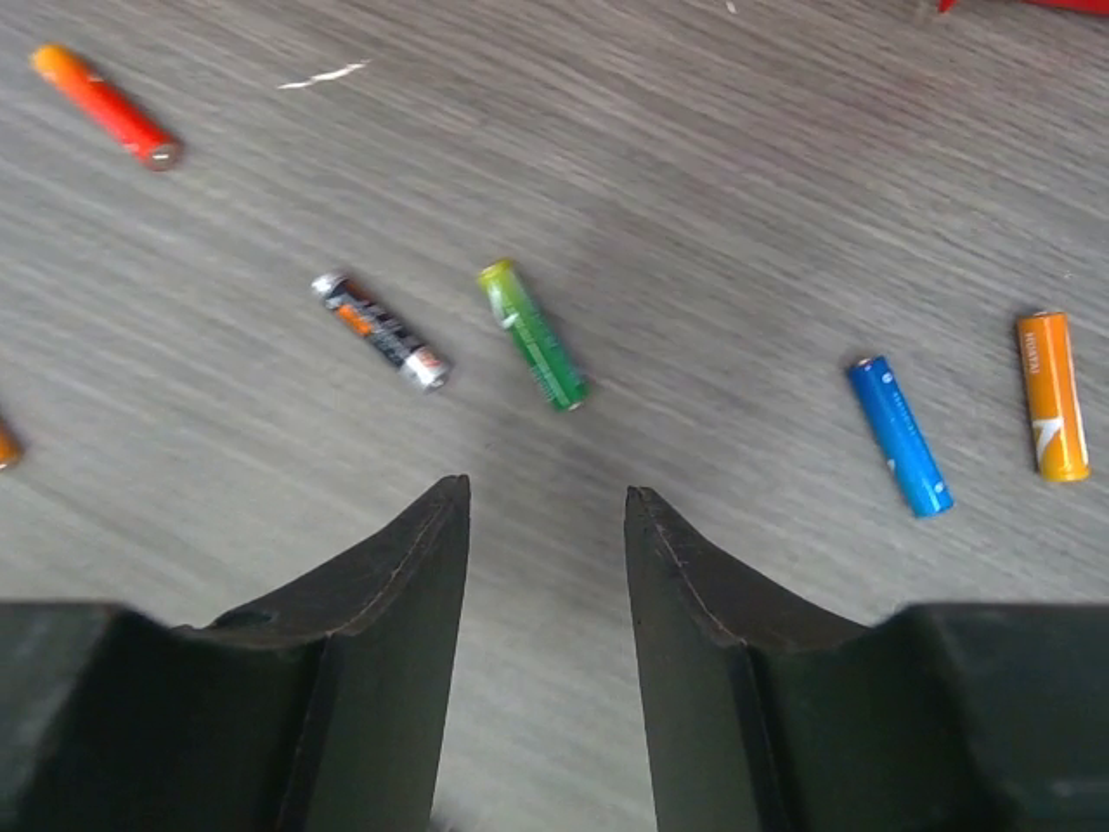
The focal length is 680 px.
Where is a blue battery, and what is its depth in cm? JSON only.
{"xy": [888, 411], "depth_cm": 17.2}
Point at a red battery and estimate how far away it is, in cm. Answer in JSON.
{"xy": [106, 104], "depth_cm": 18.4}
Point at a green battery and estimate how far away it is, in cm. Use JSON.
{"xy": [564, 385], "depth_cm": 17.8}
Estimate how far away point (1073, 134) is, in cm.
17.3
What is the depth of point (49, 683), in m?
0.032
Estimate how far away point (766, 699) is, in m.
0.050
